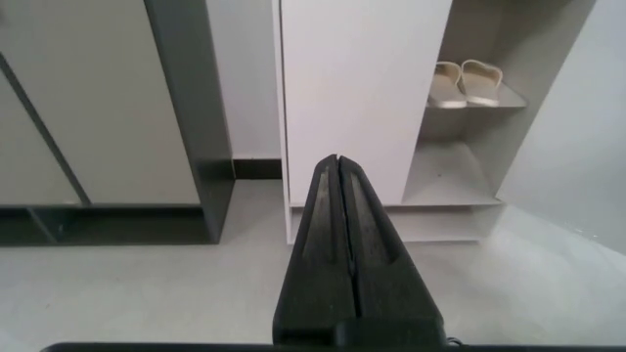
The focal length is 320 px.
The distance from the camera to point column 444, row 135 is 0.805 metres.
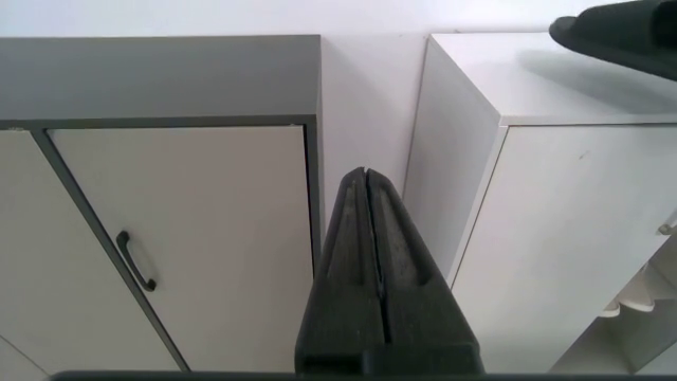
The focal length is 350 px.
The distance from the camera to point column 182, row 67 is 0.390 metres.
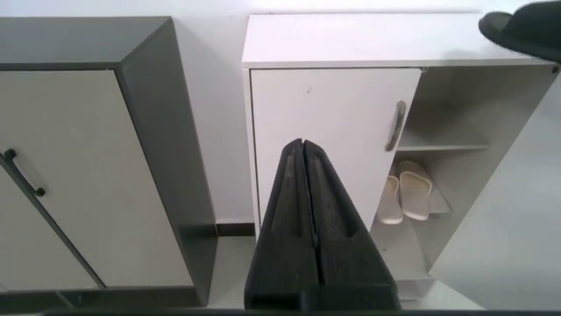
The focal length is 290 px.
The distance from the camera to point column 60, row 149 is 0.440 metres.
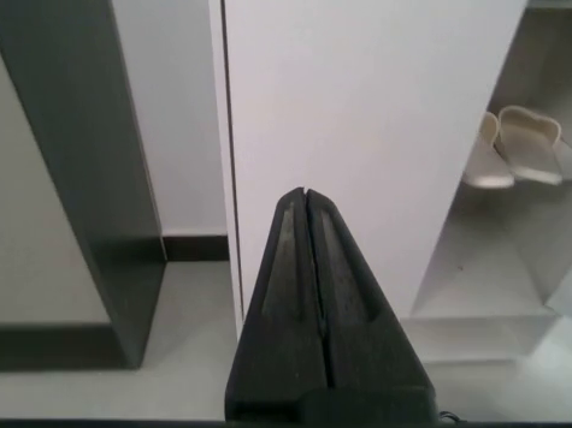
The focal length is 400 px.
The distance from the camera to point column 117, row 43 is 0.528 metres.
